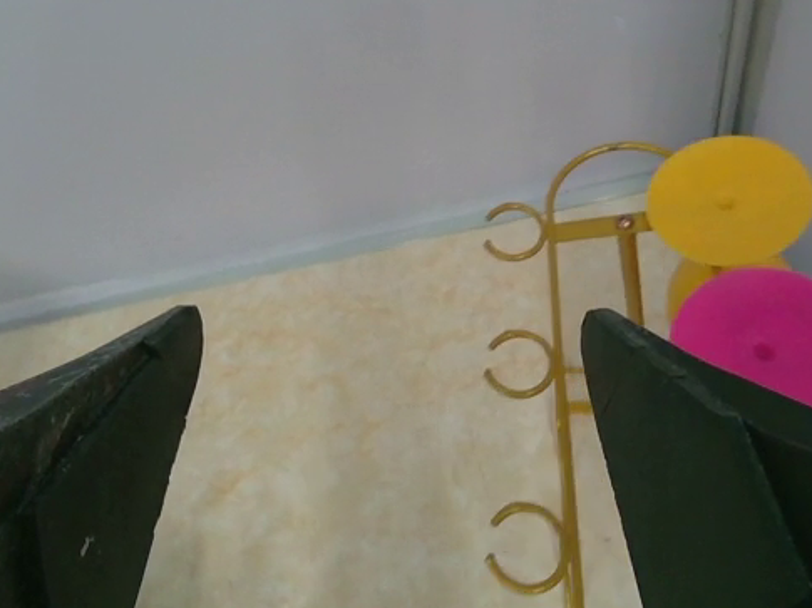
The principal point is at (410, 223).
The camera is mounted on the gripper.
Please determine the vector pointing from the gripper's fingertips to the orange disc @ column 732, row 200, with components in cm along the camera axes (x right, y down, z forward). (16.0, -3.1, 16.7)
